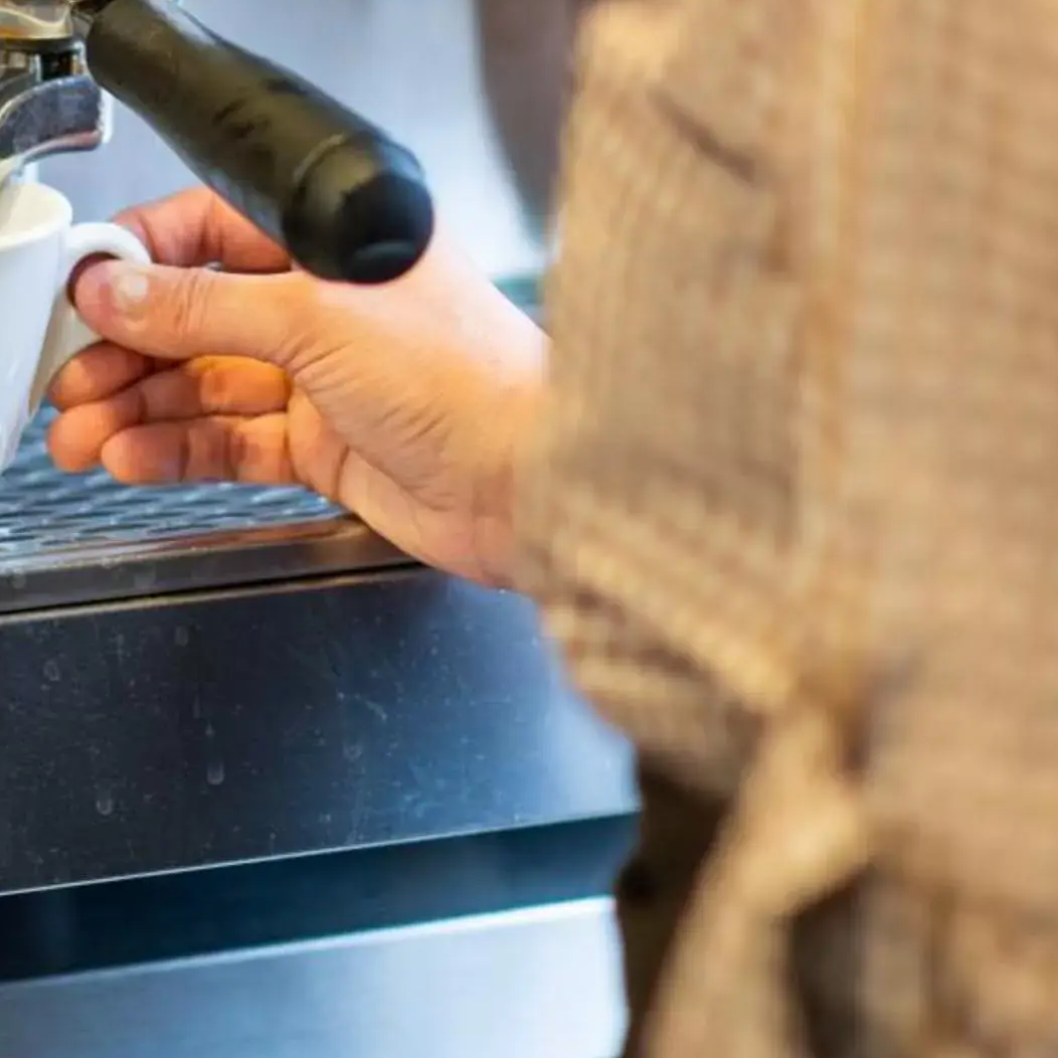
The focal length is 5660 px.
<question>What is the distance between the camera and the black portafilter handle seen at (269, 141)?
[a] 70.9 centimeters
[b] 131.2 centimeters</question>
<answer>[b]</answer>
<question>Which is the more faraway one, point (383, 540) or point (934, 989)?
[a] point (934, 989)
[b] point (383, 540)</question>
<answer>[b]</answer>
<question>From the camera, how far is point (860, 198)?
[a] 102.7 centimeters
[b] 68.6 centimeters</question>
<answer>[a]</answer>
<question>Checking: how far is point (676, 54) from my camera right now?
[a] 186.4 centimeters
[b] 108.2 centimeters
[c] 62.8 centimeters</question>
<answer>[b]</answer>
